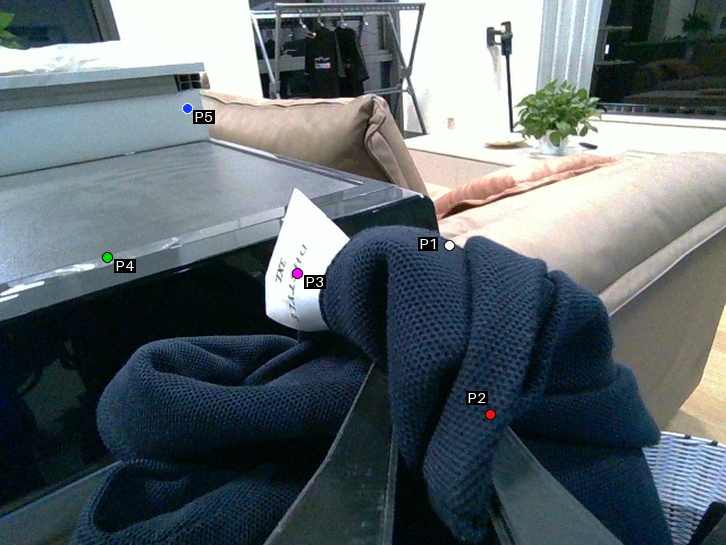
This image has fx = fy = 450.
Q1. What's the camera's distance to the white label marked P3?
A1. About 110 millimetres from the camera.

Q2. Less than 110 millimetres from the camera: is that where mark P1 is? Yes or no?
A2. yes

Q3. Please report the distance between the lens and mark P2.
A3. Depth: 62 millimetres.

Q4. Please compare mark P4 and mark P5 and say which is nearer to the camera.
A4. It looks like mark P4 is nearer.

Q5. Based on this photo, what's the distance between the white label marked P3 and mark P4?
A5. About 207 millimetres apart.

